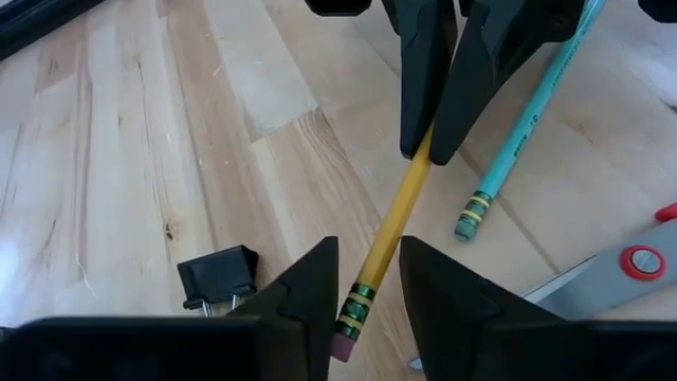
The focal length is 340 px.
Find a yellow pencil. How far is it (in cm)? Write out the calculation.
Location: (391, 229)
Opposite edges: (334, 357), (431, 140)
Size in pixels = √((431 - 334)² + (357 - 140)²) = 238 px
Physical size ≈ 7.7 cm
Distance from the camera = focal length · physical size / size in pixels = 340 · 7.7 / 238 = 11.0 cm
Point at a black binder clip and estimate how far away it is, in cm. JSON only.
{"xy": [220, 277], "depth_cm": 14.7}
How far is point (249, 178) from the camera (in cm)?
18.3
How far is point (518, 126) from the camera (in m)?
0.145
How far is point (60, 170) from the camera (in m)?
0.238
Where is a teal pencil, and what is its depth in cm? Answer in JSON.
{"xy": [529, 116], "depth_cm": 14.6}
